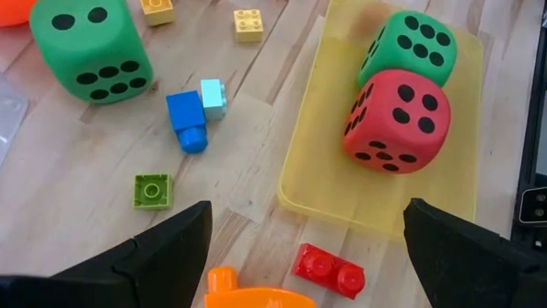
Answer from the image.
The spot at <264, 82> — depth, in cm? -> 36.0
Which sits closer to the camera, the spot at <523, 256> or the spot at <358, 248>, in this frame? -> spot at <523, 256>
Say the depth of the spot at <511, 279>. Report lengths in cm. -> 5.9
